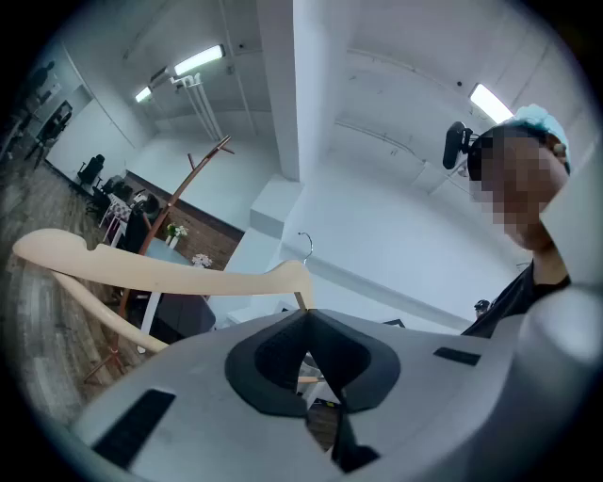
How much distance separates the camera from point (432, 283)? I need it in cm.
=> It's 129.4 centimeters away.
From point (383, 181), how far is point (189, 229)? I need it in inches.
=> Around 111.0 inches.
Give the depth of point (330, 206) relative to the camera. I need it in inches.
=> Depth: 63.6 inches.
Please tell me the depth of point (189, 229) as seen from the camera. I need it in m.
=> About 1.703 meters from the camera.
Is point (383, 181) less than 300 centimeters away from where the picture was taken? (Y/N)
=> Y
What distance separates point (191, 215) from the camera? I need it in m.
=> Depth: 1.778 meters.
